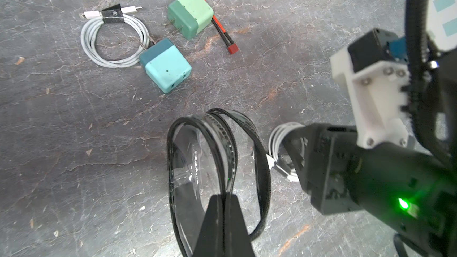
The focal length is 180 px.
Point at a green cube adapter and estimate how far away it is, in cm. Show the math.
Pixel: (190, 11)
Edges: (175, 27), (204, 0)
Size in the image = √((204 - 175)² + (27 - 0)²) = 40 px
Actual size ≈ 5.0 cm
Distance from the camera = focal length · actual size / size in the image = 180 · 5.0 / 40 = 22.5 cm
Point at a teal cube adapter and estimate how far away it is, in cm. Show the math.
Pixel: (163, 61)
Edges: (150, 77), (180, 52)
Size in the image = √((180 - 150)² + (77 - 52)²) = 39 px
Actual size ≈ 4.3 cm
Distance from the camera = focal length · actual size / size in the image = 180 · 4.3 / 39 = 19.8 cm
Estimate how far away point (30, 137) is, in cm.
17.0
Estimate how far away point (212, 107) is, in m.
0.231
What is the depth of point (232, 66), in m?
0.253
